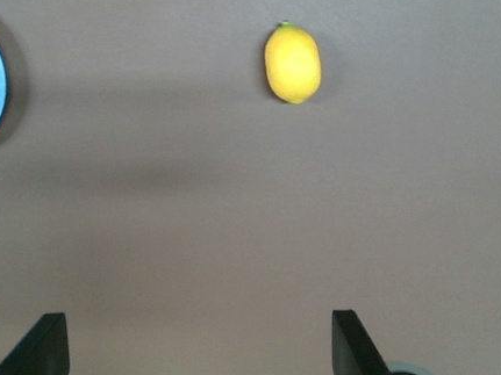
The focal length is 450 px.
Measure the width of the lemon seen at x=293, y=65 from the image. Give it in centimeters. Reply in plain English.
For the lemon seen at x=293, y=65, the width is 6 centimeters.
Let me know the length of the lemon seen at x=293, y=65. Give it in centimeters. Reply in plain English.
Lengthwise, the lemon seen at x=293, y=65 comes in at around 9 centimeters.
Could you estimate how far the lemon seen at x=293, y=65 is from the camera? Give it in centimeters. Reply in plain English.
The distance from the camera to the lemon seen at x=293, y=65 is 48 centimeters.
